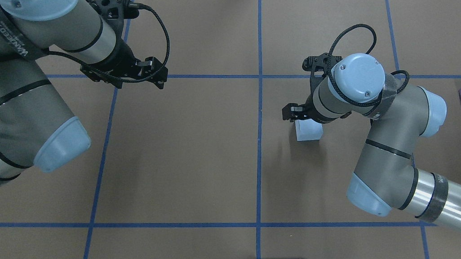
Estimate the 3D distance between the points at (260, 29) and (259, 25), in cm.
1.8
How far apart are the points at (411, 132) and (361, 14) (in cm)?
59.3
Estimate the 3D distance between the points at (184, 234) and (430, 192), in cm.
54.4
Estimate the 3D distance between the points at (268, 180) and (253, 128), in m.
0.144
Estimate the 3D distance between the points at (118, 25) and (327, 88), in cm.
36.3
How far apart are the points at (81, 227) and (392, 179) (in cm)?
70.9
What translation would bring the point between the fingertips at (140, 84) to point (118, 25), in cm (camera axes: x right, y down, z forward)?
2.4, -8.3, -15.3
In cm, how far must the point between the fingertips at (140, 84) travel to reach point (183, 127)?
20.3
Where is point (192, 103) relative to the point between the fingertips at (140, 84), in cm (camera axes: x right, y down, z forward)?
6.5, 3.5, 19.2
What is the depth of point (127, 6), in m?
0.544
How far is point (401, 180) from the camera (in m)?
0.493
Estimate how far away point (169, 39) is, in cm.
94.6
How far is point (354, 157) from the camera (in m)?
0.820
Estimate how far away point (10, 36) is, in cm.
38.3
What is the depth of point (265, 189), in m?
0.785
